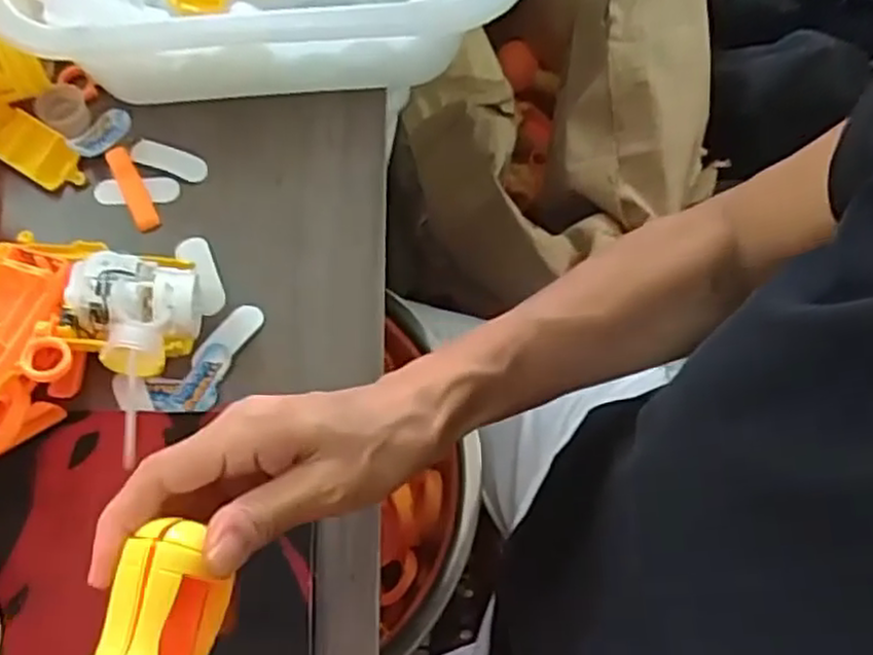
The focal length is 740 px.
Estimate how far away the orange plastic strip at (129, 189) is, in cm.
45.5
